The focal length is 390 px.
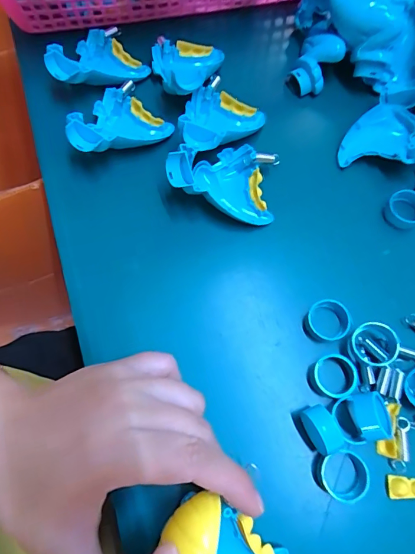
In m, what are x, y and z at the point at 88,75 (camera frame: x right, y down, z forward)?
(-0.089, -0.151, 0.287)

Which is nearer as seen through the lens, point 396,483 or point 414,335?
point 396,483

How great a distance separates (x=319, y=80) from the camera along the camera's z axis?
1.002 feet

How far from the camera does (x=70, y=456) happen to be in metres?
0.176

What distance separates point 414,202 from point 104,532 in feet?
0.939

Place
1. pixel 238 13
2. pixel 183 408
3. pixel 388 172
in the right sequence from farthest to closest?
pixel 238 13 > pixel 388 172 > pixel 183 408

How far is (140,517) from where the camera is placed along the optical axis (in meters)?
0.223

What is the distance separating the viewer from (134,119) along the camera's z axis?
29.6 cm

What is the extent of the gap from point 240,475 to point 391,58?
0.313 meters

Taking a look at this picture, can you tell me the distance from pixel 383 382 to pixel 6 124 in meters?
0.718

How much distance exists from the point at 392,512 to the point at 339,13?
33.7 cm

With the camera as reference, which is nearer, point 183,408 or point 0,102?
point 183,408

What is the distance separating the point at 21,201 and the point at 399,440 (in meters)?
0.356

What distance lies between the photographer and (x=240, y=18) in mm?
344

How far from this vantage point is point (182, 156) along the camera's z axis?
0.255 meters

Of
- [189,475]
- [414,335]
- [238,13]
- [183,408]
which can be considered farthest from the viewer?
[238,13]

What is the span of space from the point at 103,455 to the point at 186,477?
38mm

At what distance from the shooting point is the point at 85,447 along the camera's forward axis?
176mm

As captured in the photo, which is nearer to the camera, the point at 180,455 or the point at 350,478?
the point at 180,455

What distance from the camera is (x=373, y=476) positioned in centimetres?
22.8

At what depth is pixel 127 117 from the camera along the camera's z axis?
0.975 feet

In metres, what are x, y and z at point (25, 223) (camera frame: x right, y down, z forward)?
(-0.190, -0.055, 0.398)

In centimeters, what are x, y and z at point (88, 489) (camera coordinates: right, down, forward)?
(-5.2, 9.3, 17.2)
